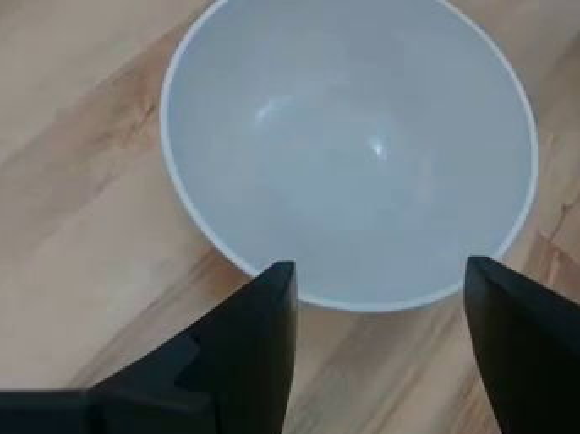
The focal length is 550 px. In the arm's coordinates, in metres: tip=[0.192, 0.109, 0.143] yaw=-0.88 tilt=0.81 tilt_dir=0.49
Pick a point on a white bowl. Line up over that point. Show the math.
White bowl: at (350, 134)
Where the gripper would land: (284, 371)
Error right in the image ≈ 0.029 m
Error up in the image ≈ 0.116 m
Image right, in the arm's axes = (cos(yaw), sin(yaw)) = (cos(-0.88), sin(-0.88)) = (0.637, -0.771)
Image up, in the arm's axes = (-sin(yaw), cos(yaw)) = (0.771, 0.637)
Move = error right × image right + error up × image up = 0.029 × (0.637, -0.771) + 0.116 × (0.771, 0.637) = (0.108, 0.052) m
Goal = tip + move = (0.192, 0.109) + (0.108, 0.052) = (0.300, 0.161) m
Distance to move = √(0.108² + 0.052²) = 0.120 m
Lined up before moving (within 0.02 m)? 0.120 ≥ 0.02, so no
